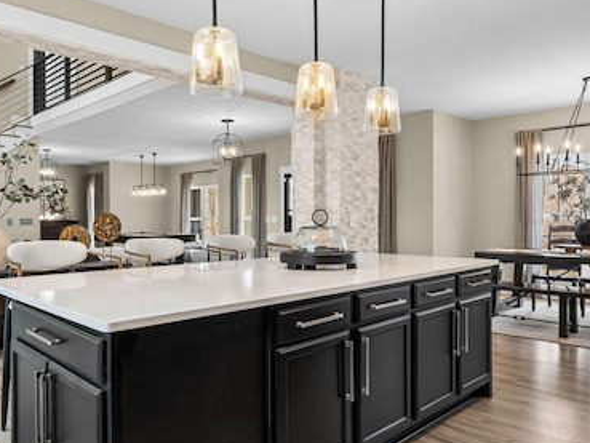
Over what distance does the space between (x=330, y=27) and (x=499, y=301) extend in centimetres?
386

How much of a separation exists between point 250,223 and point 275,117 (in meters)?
3.64

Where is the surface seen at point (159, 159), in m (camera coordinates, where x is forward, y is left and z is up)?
(12.16, 3.33, 1.53)

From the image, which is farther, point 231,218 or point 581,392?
point 231,218

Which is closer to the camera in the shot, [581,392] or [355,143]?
[581,392]

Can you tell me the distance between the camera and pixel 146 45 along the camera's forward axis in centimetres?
396

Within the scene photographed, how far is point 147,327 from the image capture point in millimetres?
1539

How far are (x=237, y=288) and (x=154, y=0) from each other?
2.59 metres

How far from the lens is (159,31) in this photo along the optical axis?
405 centimetres

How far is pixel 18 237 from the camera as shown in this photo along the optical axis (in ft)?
26.1

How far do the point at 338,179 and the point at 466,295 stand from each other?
250 centimetres

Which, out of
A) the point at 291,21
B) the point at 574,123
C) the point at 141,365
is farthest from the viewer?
the point at 574,123

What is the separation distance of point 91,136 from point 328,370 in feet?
26.5

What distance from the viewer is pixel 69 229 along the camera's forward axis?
5799 mm

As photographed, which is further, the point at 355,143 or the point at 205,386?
the point at 355,143

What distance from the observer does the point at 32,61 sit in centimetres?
903

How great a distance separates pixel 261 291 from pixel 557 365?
310 centimetres

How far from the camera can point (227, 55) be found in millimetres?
2281

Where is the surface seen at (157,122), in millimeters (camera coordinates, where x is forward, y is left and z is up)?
(7573, 2102, 1518)

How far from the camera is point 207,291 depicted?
197 cm

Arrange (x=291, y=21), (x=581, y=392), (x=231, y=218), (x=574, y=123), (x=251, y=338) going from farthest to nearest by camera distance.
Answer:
(x=231, y=218) → (x=574, y=123) → (x=291, y=21) → (x=581, y=392) → (x=251, y=338)

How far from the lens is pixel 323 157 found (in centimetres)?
535

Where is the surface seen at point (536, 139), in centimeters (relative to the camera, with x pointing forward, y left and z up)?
(730, -349, 119)
